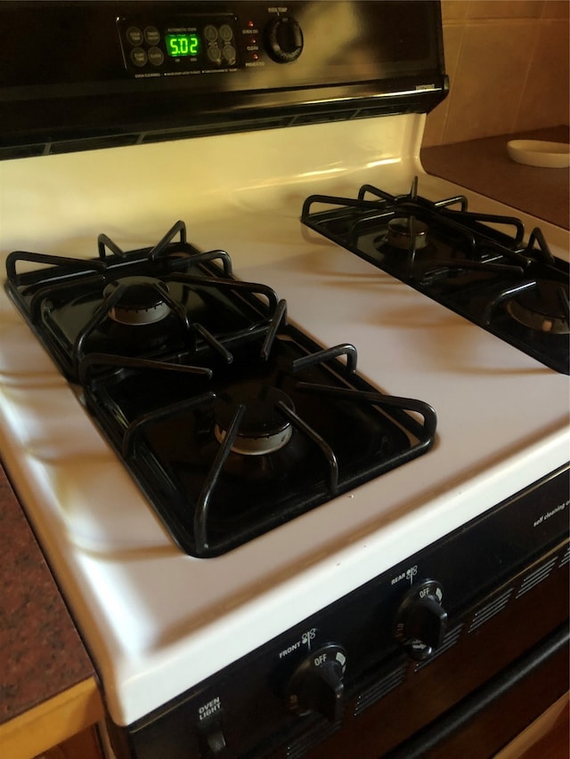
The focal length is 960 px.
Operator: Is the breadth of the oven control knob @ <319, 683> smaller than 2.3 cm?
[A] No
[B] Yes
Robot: A
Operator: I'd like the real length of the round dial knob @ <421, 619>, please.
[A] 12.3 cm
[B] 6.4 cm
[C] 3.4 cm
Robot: B
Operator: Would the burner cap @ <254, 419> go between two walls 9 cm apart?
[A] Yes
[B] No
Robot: A
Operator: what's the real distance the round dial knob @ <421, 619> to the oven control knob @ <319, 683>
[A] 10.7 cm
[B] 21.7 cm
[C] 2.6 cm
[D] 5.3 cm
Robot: A
